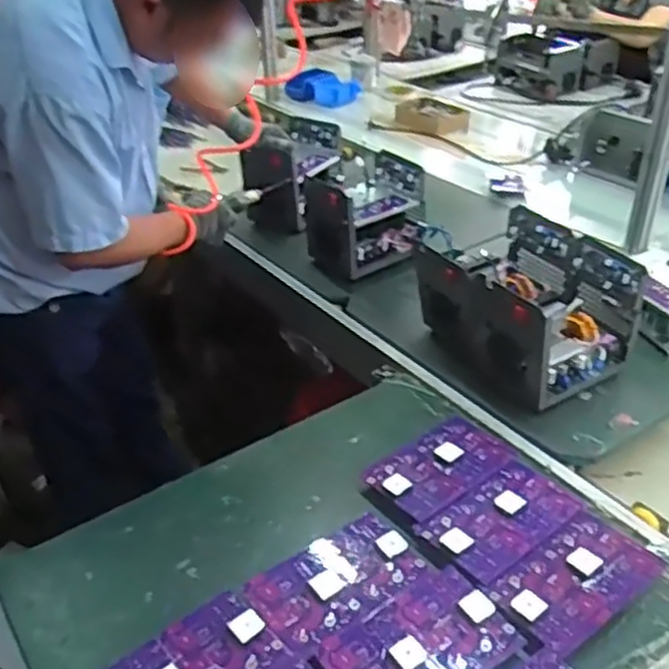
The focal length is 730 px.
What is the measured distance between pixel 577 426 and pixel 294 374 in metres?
1.33

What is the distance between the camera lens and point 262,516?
98.7 cm

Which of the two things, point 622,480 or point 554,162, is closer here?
point 622,480

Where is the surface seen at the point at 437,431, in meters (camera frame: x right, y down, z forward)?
(0.153, 0.144, 1.076)

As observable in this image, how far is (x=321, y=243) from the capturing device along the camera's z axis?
152.0 centimetres

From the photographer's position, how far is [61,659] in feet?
2.62

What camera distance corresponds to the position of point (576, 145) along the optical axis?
1.95 m

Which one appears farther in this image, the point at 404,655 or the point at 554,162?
the point at 554,162

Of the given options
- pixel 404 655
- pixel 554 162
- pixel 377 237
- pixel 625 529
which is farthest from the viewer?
pixel 554 162

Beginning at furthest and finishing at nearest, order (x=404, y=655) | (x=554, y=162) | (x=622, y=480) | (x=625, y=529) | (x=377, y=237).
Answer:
(x=554, y=162)
(x=377, y=237)
(x=622, y=480)
(x=625, y=529)
(x=404, y=655)

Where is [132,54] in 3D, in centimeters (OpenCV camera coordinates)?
(-32.9, -45.4, 120.9)

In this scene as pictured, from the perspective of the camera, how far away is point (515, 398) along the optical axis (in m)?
1.15

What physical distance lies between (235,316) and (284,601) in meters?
1.44

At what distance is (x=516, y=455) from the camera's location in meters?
1.03

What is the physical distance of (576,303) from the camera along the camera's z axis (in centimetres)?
124.1

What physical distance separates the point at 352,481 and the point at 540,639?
35.5 centimetres

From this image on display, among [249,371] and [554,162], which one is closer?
[554,162]

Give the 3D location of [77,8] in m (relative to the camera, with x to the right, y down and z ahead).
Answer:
(-0.385, -0.488, 1.120)

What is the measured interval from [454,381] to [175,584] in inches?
22.63

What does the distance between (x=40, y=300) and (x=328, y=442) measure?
0.61 metres

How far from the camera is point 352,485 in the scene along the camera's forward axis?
1.04 metres

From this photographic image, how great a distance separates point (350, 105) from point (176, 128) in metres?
0.65

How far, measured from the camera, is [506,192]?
185.7 centimetres
